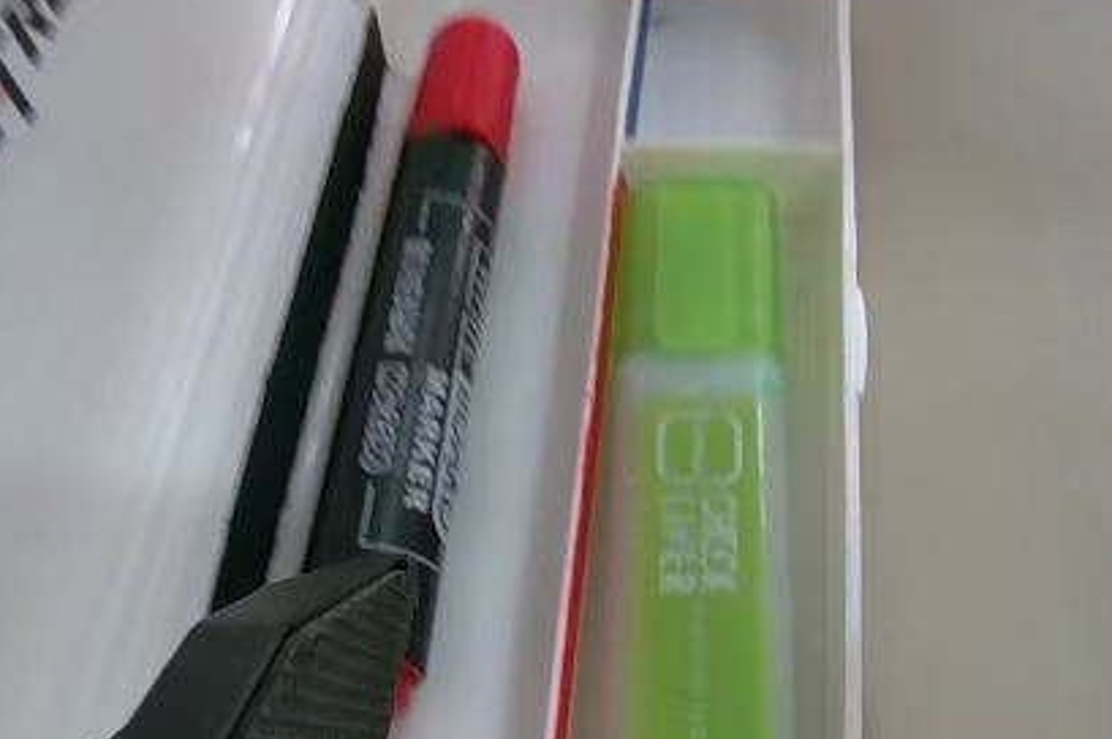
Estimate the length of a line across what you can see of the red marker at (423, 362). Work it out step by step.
Actual size ≈ 1.7 cm
Endpoints: (354, 350), (474, 371)
Size in pixels = sqrt((474 - 354)^2 + (371 - 350)^2) = 122 px
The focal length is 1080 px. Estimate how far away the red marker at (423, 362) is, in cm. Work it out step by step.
Distance from the camera = focal length * actual size / size in pixels = 1080 * 1.7 / 122 = 15.0 cm
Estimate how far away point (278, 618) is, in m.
0.077
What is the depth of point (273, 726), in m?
0.068
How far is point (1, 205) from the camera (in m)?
0.121
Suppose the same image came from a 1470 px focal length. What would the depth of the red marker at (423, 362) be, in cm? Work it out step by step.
Distance from the camera = focal length * actual size / size in pixels = 1470 * 1.7 / 122 = 20.5 cm
